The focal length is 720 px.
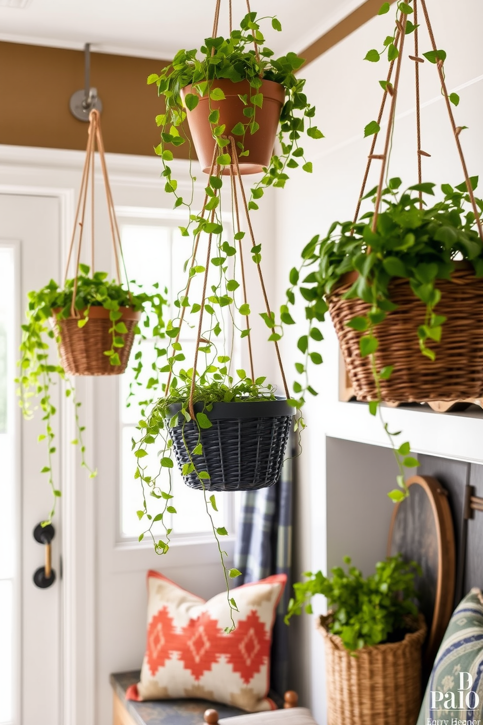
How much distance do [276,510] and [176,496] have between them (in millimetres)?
392

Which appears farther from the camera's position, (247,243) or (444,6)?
(247,243)

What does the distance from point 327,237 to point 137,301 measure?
859 mm

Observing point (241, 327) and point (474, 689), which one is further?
point (241, 327)

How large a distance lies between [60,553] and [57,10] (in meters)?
1.71

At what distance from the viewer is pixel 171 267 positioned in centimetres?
253

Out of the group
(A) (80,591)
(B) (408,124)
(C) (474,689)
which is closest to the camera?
(C) (474,689)

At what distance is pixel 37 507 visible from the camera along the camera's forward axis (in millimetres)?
2387

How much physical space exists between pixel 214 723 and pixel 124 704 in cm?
40

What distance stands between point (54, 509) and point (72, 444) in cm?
22

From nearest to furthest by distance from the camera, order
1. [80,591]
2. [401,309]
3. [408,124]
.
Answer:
[401,309]
[408,124]
[80,591]

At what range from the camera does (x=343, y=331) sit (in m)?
0.89

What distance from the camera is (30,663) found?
2.37 m

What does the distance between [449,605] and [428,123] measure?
4.00 ft

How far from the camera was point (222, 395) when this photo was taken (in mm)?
1121

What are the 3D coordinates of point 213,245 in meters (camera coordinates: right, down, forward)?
(-0.10, -0.43, 2.67)

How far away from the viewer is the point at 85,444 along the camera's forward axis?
235 centimetres

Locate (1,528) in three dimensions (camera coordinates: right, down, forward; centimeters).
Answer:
(-79, 55, 235)

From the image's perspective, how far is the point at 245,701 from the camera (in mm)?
2162

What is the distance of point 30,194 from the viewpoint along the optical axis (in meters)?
2.37

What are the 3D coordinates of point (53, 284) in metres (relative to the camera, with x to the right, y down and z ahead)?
(-0.45, -0.19, 1.72)

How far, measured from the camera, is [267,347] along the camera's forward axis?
259 centimetres

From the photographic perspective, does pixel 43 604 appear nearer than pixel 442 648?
No
